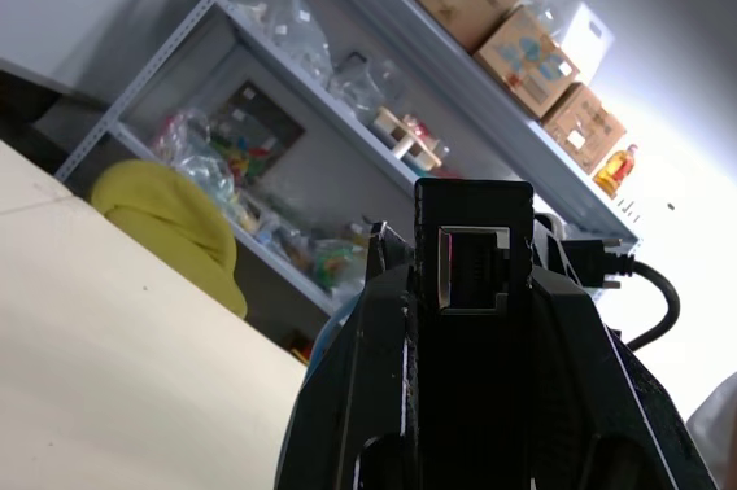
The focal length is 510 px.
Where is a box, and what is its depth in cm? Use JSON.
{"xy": [520, 56], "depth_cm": 143.3}
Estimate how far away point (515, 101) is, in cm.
146.9
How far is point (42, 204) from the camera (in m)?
0.513
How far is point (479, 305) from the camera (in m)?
0.088
